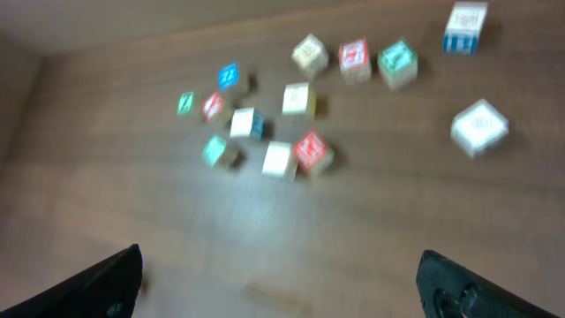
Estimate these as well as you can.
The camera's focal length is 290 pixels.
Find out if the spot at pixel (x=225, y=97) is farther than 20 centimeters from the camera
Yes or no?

Yes

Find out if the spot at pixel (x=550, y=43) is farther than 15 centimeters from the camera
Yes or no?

Yes

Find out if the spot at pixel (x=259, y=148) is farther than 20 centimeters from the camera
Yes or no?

Yes

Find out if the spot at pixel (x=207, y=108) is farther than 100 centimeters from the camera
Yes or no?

No

